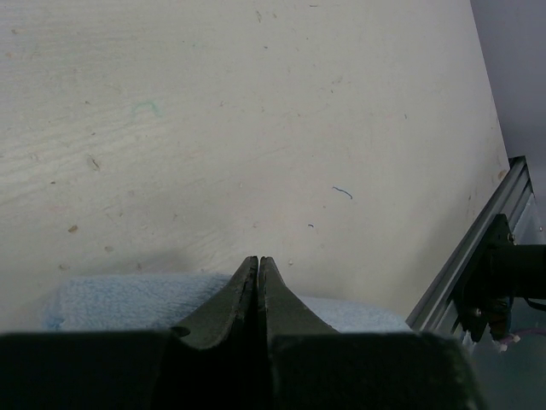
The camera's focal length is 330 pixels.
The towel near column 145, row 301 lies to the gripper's left.
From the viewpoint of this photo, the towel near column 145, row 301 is 0.139 metres away.
